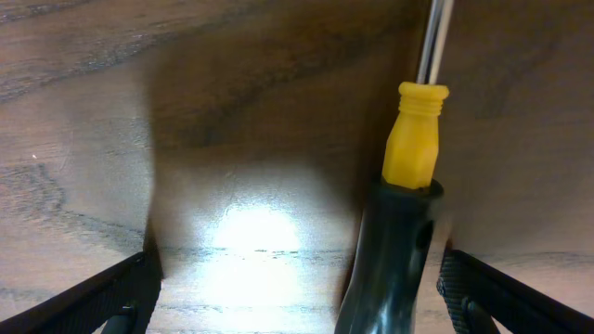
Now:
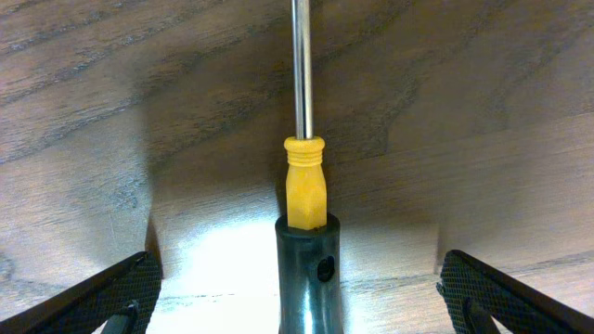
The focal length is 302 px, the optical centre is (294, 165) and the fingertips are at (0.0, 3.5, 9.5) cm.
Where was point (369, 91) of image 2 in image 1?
[500, 39]
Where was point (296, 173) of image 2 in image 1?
[408, 123]
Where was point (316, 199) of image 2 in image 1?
[429, 155]
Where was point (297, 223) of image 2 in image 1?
[401, 180]
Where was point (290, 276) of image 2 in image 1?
[383, 237]
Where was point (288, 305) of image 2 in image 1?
[371, 268]
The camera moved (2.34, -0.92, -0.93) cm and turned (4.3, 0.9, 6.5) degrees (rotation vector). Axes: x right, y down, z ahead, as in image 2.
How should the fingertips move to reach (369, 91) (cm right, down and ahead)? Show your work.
Match in image 1: (500, 39)
Lens distortion: small
Corrected for the turn = (500, 39) rotated by (-4.3, -0.9, -6.5) degrees = (473, 45)
Shift in x = 473 − 369 = 104 px
Pixels from centre = 473 − 294 = 179 px
Depth = (focal length × move right − pixels from centre × move ahead) ÷ shift = (302 × 2.34 − 179 × (-0.93)) ÷ 104 = (706.68 − (-166.47)) ÷ 104 = 873.15 ÷ 104 = 8.4 cm
Right of the camera = (x − centre x) × depth ÷ focal length = (369 − 294) × 8.4 ÷ 302 = 2.1 cm
Down from the camera = (y − centre y) × depth ÷ focal length = (91 − 165) × 8.4 ÷ 302 = -2.1 cm
From the fingertips = (right, down, depth) − fingertips = (2.1, -2.1, 8.4) − (0.0, 3.5, 9.5) = (2.1, -5.6, -1.1) cm
Between the fingers? no
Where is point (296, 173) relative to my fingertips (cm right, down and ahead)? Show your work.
Match in image 1: (408, 123)
Lens distortion: small
Corrected for the turn = (408, 123) rotated by (-4.3, -0.9, -6.5) degrees = (397, 134)
Shift in x = 397 − 296 = 101 px
Pixels from centre = 397 − 294 = 103 px
Depth = (focal length × move right − pixels from centre × move ahead) ÷ shift = (302 × 2.34 − 103 × (-0.93)) ÷ 101 = (706.68 − (-95.79)) ÷ 101 = 802.47 ÷ 101 = 7.9 cm
Right of the camera = (x − centre x) × depth ÷ focal length = (296 − 294) × 7.9 ÷ 302 = 0.1 cm
Down from the camera = (y − centre y) × depth ÷ focal length = (173 − 165) × 7.9 ÷ 302 = 0.2 cm
From the fingertips = (right, down, depth) − fingertips = (0.1, 0.2, 7.9) − (0.0, 3.5, 9.5) = (0.1, -3.3, -1.6) cm
Between the fingers? no
